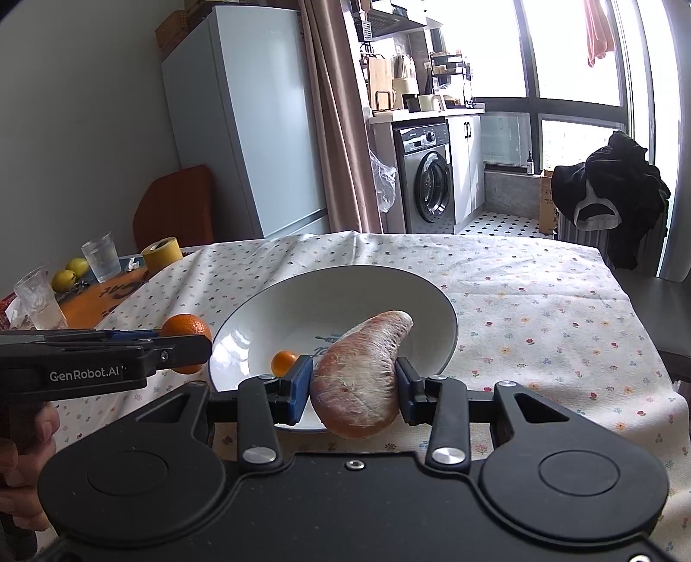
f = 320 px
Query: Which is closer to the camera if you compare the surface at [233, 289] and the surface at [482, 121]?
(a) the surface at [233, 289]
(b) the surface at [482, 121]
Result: (a) the surface at [233, 289]
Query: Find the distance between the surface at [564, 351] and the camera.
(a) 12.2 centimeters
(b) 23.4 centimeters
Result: (b) 23.4 centimeters
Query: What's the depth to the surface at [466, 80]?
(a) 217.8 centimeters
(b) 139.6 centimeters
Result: (a) 217.8 centimeters
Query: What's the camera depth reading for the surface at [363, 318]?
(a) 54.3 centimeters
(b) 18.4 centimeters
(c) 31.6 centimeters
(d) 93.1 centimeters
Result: (c) 31.6 centimeters
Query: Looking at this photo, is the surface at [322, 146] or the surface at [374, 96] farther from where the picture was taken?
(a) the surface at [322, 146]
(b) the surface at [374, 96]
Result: (b) the surface at [374, 96]
